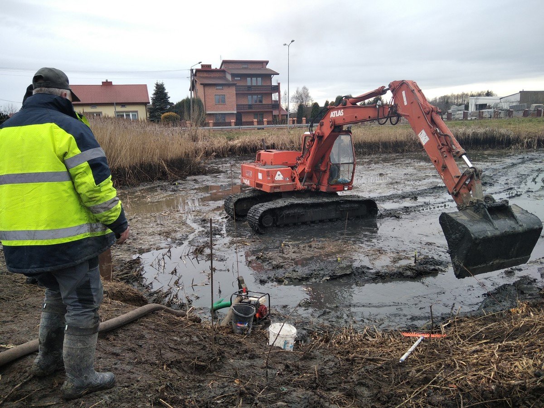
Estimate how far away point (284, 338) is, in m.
3.822
